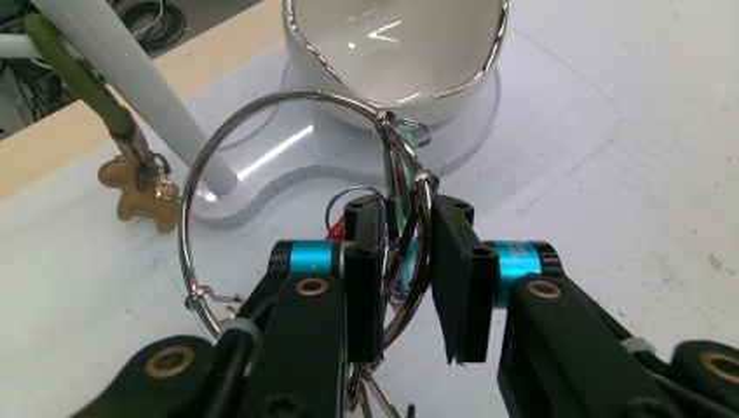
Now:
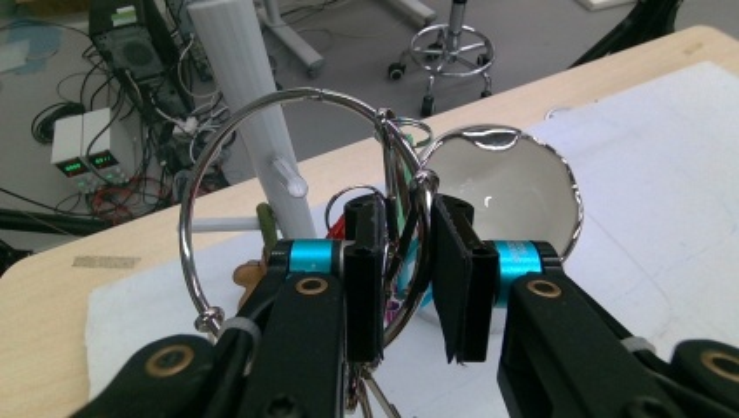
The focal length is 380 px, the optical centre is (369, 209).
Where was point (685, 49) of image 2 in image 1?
out of view
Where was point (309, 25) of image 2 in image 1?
out of view
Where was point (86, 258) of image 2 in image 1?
out of view
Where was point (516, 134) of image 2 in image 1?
out of view
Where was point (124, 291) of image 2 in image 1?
out of view
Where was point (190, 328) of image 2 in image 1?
[71, 255]
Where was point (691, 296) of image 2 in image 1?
[637, 95]
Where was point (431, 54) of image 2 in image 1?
out of view
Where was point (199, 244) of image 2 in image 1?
[69, 164]
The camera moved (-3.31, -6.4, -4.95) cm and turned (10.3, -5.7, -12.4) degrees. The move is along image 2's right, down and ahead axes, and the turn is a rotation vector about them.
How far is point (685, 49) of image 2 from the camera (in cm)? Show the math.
Match in image 1: out of view, so can't triangulate
Estimated depth ≈ 56.2 cm
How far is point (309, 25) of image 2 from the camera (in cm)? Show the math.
Match in image 1: out of view, so can't triangulate
Estimated depth ≈ 175.9 cm
